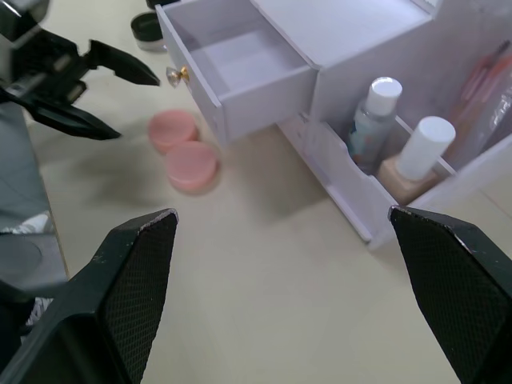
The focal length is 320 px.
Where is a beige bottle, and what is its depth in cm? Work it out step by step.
Pixel: (406, 175)
Endpoints: (390, 193), (452, 126)
Size in the image = √((452 − 390)² + (193 − 126)²) = 91 px
Real size ≈ 6.9 cm
Depth = focal length × real size / size in the image = 320 × 6.9 / 91 = 24.3 cm
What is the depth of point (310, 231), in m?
0.298
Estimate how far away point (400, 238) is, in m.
0.099
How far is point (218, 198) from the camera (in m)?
0.318
